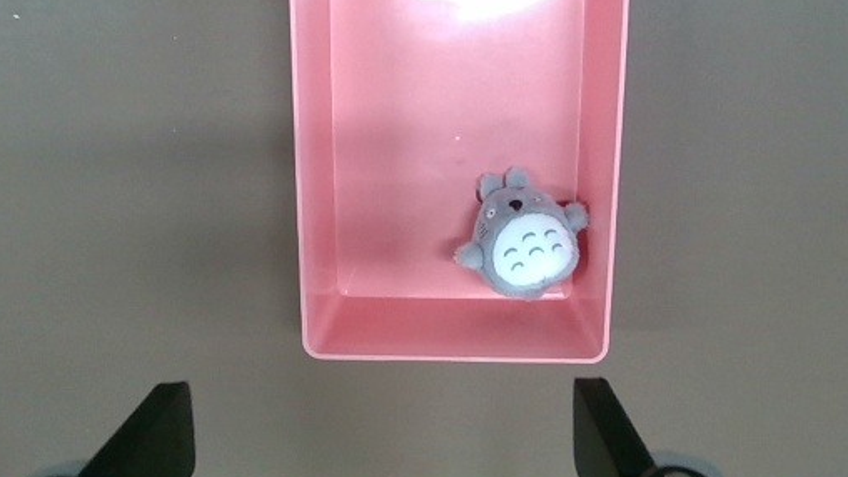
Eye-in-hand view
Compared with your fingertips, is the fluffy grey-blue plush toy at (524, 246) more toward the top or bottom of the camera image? Top.
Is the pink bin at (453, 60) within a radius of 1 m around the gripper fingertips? Yes.
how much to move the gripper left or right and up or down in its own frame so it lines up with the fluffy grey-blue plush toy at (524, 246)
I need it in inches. Right: 3.7 in / down: 2.1 in.
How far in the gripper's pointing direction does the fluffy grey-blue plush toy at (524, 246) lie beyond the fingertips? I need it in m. 0.351 m.
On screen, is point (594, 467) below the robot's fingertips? Yes.
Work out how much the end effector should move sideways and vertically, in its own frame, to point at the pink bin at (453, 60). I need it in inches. Right: 1.5 in / up: 3.8 in.
